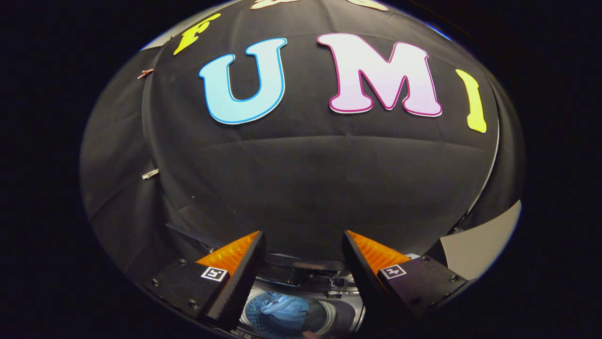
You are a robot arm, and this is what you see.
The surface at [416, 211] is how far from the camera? 0.476 meters.
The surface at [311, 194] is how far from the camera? 0.520 meters.
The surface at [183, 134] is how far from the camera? 0.492 meters.
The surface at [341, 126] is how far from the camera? 0.393 meters.
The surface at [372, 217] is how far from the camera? 0.523 meters.
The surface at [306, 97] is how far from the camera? 0.368 meters.
